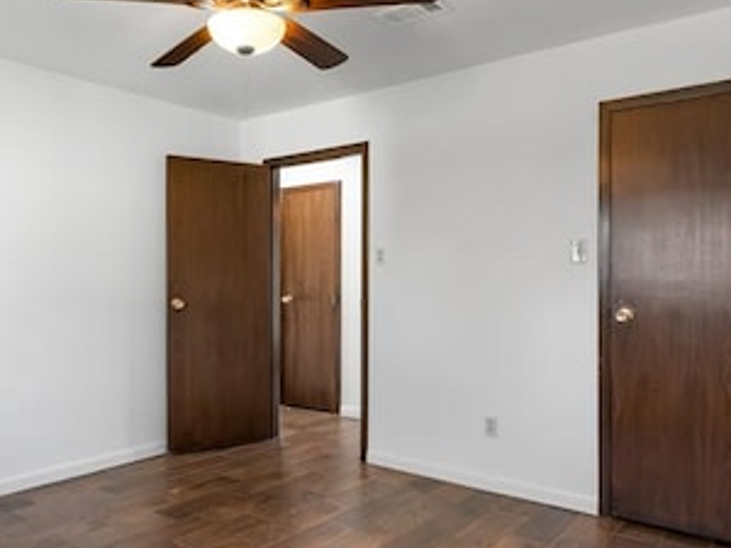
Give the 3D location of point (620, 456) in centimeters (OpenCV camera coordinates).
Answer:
(122, 91, 353)

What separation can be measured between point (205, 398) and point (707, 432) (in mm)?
2891

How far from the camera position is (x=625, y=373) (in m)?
3.53

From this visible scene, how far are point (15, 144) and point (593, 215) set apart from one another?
10.2 feet

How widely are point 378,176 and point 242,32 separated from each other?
2191 millimetres

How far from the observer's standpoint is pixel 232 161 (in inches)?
190

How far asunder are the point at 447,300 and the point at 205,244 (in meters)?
1.69

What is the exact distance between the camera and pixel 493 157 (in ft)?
12.9

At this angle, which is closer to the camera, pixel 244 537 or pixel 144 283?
pixel 244 537

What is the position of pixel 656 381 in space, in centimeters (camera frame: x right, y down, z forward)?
(135, 52, 345)

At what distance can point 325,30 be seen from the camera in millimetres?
3295

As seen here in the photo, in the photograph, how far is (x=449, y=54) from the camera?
377cm

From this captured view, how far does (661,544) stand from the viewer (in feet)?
10.7

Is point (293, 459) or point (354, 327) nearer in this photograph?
point (293, 459)

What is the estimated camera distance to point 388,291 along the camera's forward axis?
432 centimetres

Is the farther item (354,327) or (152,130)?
(354,327)

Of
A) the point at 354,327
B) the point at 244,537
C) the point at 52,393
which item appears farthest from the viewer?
the point at 354,327

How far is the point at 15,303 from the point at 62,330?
0.35 metres

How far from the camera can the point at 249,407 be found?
475 cm

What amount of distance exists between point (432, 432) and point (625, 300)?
1.33 meters

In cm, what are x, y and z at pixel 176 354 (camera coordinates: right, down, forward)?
(-129, 55, 433)

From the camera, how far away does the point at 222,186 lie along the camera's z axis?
465 cm

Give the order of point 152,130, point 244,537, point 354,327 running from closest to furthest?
point 244,537 < point 152,130 < point 354,327
